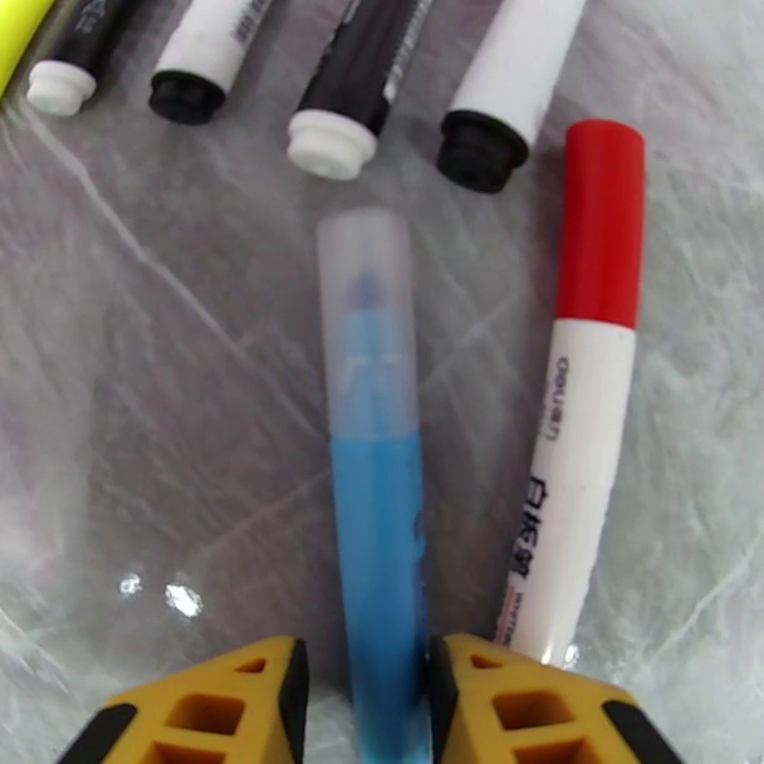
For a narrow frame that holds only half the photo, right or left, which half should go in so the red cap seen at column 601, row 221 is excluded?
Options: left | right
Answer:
left
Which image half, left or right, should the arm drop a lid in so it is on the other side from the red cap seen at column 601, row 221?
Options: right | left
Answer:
left
